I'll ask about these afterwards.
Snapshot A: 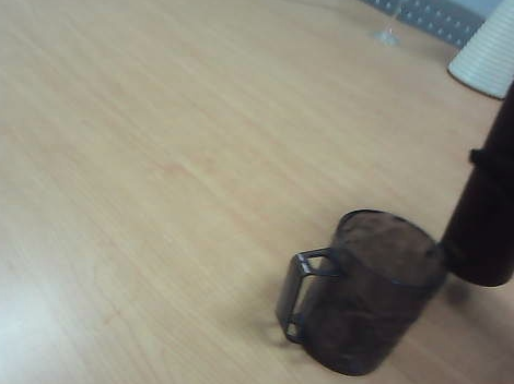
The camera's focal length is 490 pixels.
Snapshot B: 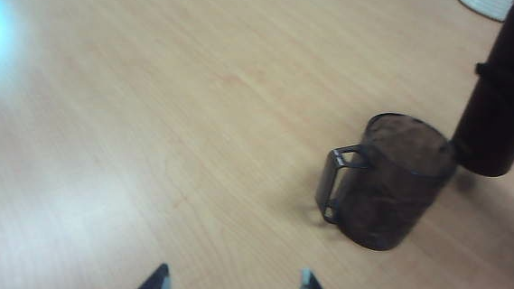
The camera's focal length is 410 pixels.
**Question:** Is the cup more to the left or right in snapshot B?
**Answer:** right

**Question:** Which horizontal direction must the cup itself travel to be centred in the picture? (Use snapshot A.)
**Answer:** left

